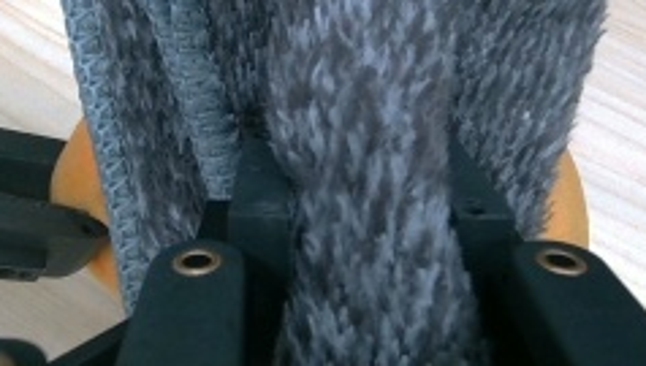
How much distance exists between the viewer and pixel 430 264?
0.072 metres

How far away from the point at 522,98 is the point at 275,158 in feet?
0.188

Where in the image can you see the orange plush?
(82, 161)

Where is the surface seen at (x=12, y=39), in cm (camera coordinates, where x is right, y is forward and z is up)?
(-13.3, 24.1, 6.1)

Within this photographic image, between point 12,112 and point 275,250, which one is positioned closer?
point 275,250

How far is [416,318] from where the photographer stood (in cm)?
7.1

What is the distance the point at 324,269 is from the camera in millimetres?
74

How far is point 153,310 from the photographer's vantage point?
0.206 feet

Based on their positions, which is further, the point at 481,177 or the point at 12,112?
the point at 12,112

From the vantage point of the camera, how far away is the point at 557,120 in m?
0.120

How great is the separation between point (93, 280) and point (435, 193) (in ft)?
0.548

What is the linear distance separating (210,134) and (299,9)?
0.026 m

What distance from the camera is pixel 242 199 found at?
0.254 feet

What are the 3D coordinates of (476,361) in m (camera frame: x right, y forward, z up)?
(0.018, 0.073, -0.021)

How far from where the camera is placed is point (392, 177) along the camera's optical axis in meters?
0.074

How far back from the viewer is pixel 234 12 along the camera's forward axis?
0.299 feet

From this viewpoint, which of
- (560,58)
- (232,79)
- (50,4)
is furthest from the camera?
(50,4)

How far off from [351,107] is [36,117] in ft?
0.637
